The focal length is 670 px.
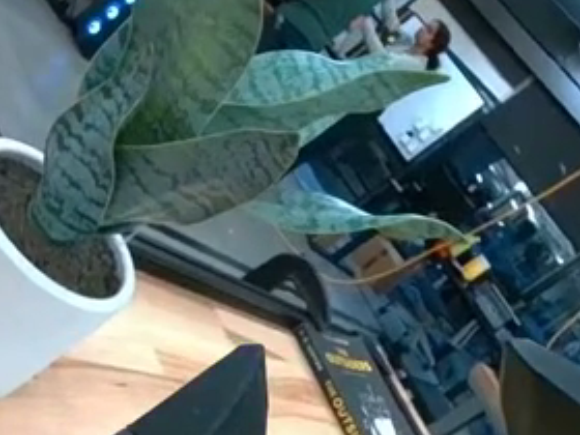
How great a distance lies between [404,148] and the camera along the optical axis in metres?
4.669

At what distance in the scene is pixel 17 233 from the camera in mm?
278

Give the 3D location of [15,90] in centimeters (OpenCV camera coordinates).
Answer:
(-99.5, -46.0, 251.1)

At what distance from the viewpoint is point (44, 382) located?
0.343 meters

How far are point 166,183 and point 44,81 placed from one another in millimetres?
2720

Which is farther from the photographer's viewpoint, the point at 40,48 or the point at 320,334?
the point at 40,48

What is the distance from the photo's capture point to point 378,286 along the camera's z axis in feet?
14.588

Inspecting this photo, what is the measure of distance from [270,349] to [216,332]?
92mm

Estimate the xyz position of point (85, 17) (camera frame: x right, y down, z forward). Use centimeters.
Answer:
(-94.1, -92.2, 320.6)

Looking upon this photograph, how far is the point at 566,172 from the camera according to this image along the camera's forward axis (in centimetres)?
429.9

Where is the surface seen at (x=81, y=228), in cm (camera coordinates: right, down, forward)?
(-8.8, 0.5, 28.9)

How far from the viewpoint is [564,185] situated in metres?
4.288

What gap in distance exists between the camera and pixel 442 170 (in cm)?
455.2

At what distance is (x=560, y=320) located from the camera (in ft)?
13.506

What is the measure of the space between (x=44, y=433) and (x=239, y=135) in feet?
0.609

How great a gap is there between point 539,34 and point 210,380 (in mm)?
4903

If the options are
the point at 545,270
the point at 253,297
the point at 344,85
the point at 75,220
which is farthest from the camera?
the point at 545,270

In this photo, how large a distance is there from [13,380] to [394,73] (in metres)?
0.210

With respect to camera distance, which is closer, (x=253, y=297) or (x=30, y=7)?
(x=253, y=297)

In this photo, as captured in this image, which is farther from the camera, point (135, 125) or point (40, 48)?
point (40, 48)

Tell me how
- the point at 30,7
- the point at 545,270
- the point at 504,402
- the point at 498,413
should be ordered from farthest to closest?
1. the point at 545,270
2. the point at 30,7
3. the point at 498,413
4. the point at 504,402

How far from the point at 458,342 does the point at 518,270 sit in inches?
24.37

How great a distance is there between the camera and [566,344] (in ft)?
13.355
